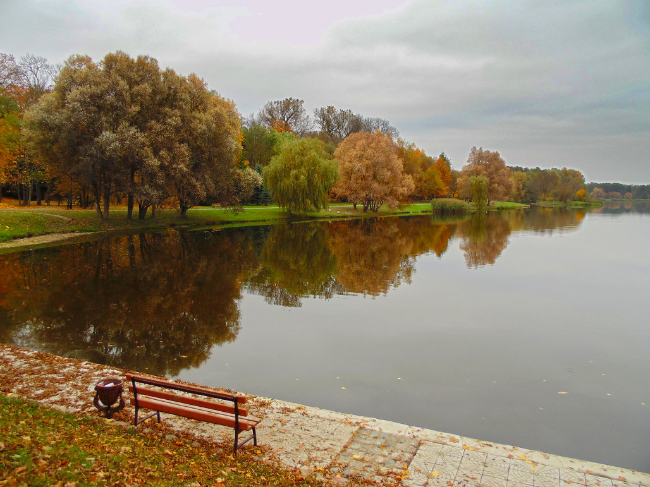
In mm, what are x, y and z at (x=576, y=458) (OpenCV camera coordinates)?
(3906, 3339, 6560)

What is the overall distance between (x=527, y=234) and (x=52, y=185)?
164 ft

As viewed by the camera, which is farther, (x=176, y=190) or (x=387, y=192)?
(x=387, y=192)

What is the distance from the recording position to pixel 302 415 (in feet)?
23.4

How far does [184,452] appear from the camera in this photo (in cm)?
573

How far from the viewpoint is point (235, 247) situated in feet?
91.8

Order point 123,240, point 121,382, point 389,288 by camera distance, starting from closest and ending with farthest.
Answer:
point 121,382 → point 389,288 → point 123,240

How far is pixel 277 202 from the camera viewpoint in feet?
168

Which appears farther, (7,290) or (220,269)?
(220,269)

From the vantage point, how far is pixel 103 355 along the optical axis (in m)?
9.80

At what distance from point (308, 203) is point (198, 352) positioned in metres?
39.6

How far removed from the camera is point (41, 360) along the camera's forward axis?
8.82 metres

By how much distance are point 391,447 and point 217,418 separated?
2.56m

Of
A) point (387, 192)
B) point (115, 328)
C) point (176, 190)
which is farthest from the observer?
point (387, 192)

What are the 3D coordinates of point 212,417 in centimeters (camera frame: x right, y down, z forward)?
(-155, 239, 585)

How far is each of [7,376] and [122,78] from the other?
30548 millimetres

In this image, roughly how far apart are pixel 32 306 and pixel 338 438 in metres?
11.9

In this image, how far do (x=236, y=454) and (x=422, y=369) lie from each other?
527cm

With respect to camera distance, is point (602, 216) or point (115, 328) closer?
point (115, 328)

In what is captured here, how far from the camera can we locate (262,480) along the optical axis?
5268 mm

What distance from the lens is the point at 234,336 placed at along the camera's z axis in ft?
38.2

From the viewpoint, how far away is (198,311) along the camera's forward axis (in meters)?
13.7

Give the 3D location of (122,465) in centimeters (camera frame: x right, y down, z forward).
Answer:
(-244, 269, 513)
